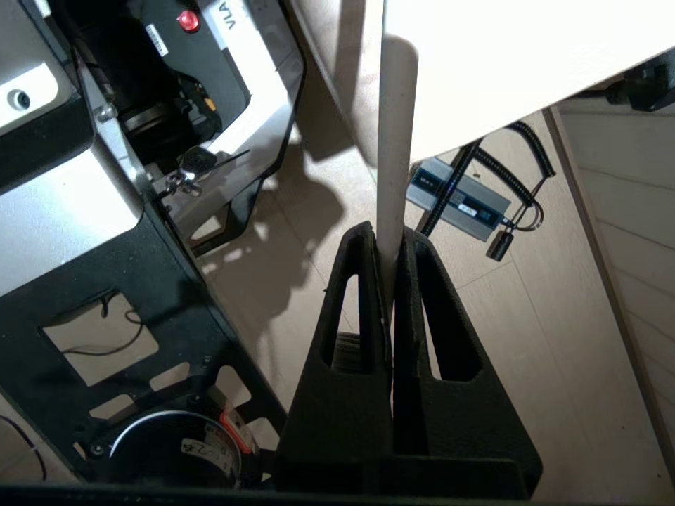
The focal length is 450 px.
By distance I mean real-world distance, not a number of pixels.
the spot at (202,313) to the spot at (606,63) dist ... 0.26 meters
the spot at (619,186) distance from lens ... 0.78 meters
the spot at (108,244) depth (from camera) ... 0.28 meters
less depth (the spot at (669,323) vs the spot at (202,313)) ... the spot at (202,313)
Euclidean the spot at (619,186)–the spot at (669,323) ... 0.30 meters
